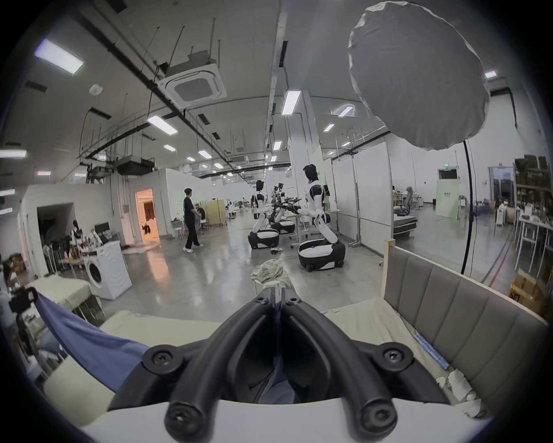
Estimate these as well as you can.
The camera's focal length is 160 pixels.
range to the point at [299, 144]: 5.55 metres.
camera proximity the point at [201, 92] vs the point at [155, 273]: The point at [201, 92].
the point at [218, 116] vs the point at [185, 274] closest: The point at [185, 274].
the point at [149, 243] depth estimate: 5.38 metres.
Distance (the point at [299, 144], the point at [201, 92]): 4.08 metres.
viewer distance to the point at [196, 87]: 1.96 metres.
